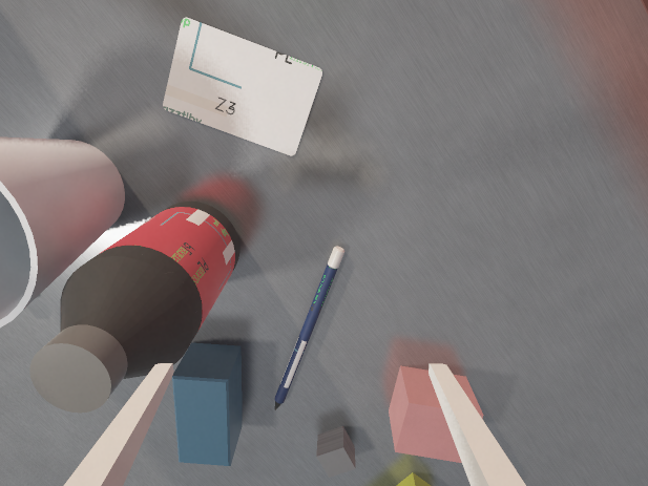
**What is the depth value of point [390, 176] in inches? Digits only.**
11

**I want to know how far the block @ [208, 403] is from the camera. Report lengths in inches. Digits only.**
11

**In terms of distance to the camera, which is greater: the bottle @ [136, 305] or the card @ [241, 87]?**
card

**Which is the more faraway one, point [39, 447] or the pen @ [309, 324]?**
point [39, 447]

